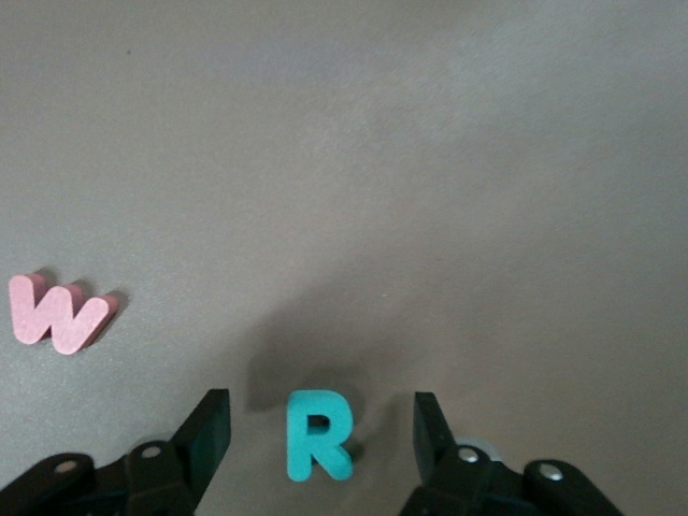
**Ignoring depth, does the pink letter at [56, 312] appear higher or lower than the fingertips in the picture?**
higher

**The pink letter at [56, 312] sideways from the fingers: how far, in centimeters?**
9.8 left

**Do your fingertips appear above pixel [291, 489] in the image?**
yes

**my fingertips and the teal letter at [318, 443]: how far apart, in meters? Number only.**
0.009

